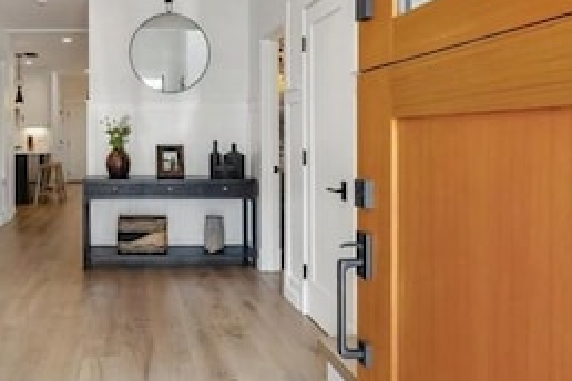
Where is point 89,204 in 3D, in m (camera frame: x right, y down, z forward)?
(-1.70, 0.14, 5.59)

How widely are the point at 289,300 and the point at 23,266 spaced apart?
2.40m

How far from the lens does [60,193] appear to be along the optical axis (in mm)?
10640

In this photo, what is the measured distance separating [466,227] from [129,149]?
5076 mm

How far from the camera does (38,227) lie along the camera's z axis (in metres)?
7.73

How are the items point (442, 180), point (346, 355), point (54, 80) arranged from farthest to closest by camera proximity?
point (54, 80)
point (346, 355)
point (442, 180)

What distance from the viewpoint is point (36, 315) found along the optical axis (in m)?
4.16

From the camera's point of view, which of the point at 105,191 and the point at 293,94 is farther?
the point at 105,191

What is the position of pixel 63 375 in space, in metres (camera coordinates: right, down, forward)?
(-1.09, 0.90, 3.21)

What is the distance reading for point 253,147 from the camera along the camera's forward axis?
594 cm

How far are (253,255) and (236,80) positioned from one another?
62.0 inches

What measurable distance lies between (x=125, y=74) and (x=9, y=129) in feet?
10.7

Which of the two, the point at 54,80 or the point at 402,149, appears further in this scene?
the point at 54,80

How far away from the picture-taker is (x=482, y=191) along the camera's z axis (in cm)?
110

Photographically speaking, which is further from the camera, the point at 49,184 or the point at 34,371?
the point at 49,184

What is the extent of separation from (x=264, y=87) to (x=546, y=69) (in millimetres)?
4710

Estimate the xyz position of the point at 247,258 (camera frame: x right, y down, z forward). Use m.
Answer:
(-0.37, 0.57, 5.89)

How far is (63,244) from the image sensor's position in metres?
6.66

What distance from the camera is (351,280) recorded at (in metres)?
3.56

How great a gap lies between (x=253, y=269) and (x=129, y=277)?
3.49 feet

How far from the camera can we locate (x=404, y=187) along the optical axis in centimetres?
135

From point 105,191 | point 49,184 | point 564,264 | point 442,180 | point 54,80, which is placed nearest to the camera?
point 564,264

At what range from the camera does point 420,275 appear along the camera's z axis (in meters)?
1.31
